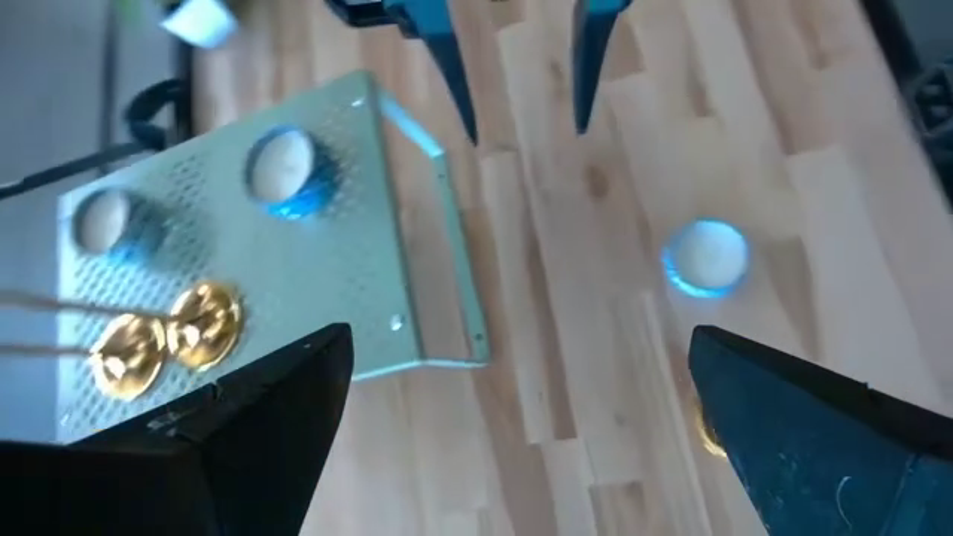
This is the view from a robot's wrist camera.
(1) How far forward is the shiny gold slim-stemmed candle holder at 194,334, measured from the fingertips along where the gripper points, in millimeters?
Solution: Approximately 221 mm.
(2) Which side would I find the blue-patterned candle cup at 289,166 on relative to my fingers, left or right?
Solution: Left.
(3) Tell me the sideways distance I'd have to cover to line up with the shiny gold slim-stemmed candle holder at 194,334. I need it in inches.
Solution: Left: 8.8 in.
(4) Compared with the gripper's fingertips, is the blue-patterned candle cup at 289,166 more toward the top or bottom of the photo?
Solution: Top.
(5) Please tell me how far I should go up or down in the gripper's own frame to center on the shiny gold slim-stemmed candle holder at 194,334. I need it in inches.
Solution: Down: 4.3 in.
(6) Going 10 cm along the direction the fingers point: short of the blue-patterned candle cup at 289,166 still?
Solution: Yes.
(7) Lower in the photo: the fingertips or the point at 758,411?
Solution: The point at 758,411.
